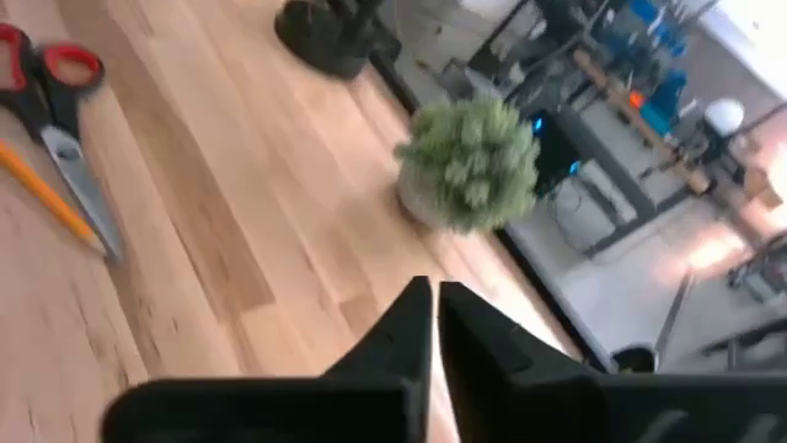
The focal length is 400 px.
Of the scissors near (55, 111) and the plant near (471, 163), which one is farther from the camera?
the plant
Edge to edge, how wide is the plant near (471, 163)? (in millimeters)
about 133 mm
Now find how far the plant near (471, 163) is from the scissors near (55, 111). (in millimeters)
about 302 mm
